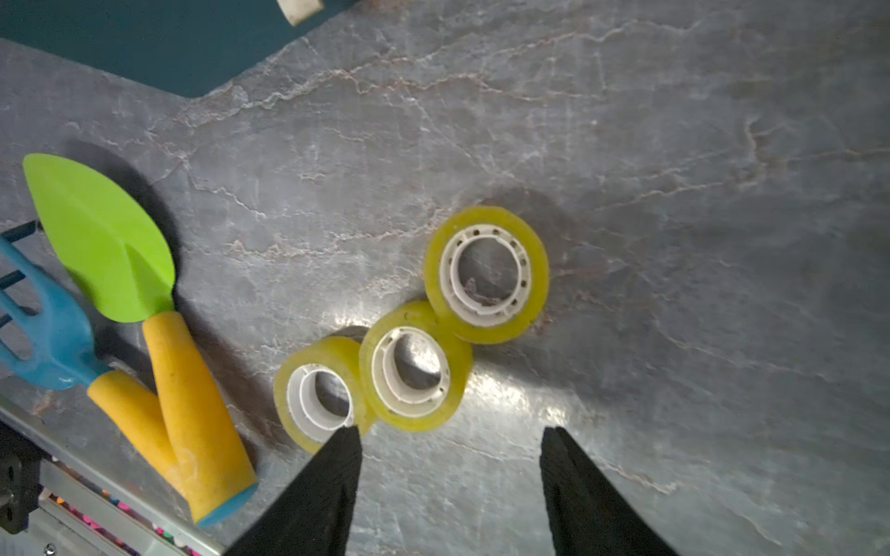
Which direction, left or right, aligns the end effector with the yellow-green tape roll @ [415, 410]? left
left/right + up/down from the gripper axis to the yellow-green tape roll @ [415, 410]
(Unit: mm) left: 14 millimetres and down: 21 millimetres
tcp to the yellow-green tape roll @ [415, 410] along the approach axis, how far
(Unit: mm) 31 millimetres
